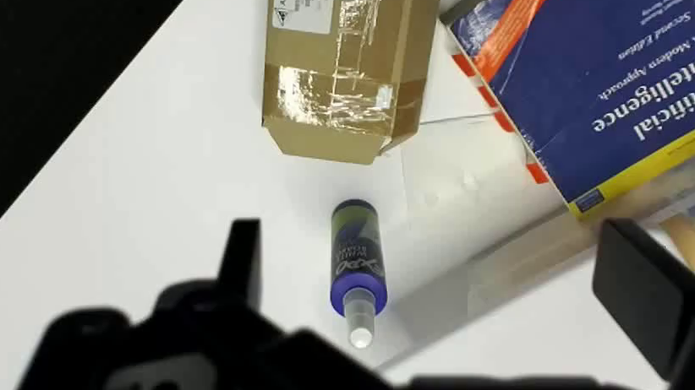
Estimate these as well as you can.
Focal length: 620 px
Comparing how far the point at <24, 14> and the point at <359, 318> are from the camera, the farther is the point at <24, 14>.
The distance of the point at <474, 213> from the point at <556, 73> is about 17.6 centimeters.
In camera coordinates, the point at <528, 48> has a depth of 54.8 centimeters.
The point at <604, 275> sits 16.1 centimeters from the camera.
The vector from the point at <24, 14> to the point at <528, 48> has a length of 122.9 centimeters.
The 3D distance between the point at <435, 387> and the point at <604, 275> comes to 8.1 centimeters.
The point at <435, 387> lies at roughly 9.9 centimeters from the camera.
